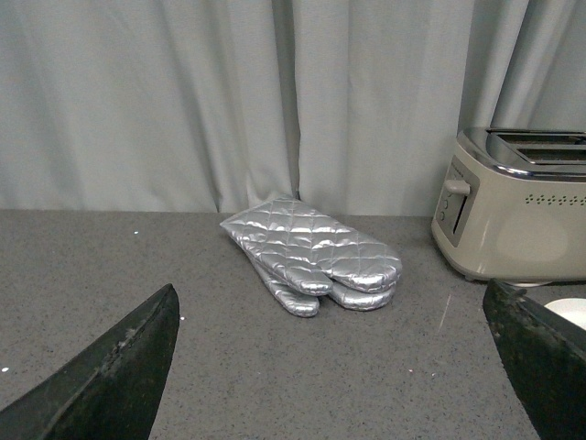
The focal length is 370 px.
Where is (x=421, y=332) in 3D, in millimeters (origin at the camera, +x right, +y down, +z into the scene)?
(162, 134, 458)

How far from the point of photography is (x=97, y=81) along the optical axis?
1.846 feet

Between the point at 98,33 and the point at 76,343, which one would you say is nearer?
the point at 76,343

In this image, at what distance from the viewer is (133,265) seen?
0.556 meters

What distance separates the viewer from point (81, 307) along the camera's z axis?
478 millimetres

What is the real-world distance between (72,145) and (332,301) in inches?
19.98

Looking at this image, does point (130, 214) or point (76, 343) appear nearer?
point (76, 343)

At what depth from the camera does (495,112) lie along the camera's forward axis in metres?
0.600

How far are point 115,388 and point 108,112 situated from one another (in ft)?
2.042

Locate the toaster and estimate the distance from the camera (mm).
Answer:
(522, 221), 464 mm

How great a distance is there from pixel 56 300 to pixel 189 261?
0.182 meters

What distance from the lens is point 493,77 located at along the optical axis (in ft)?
1.805

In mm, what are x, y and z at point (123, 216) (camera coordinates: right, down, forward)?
(-314, -16, 674)

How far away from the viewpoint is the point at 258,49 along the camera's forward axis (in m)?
0.523

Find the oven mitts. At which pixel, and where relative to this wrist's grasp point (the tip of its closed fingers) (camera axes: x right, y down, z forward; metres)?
(311, 252), offset (0.018, 0.022, 0.444)

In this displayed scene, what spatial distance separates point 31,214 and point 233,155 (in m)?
0.395

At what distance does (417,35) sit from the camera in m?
0.524

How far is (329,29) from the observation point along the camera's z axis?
0.504 meters

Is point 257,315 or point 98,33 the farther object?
point 98,33
